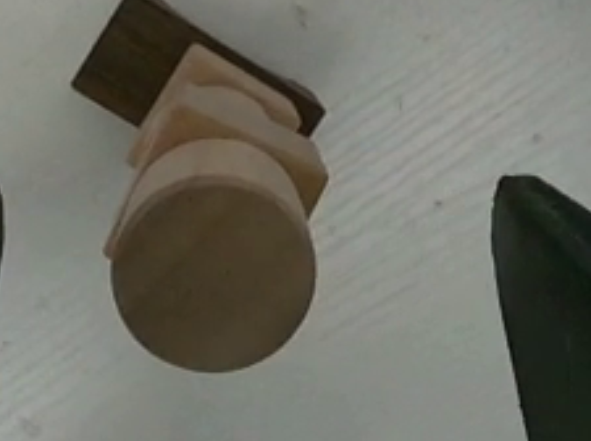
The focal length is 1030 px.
Taking depth into account, the round tan block at (214, 258) and the dark brown block at (145, 40) are 0.112 m apart.
When the round tan block at (214, 258) and the dark brown block at (145, 40) are compared by distance to the camera, the closer is the round tan block.
The round tan block at (214, 258) is roughly 0.031 m across.
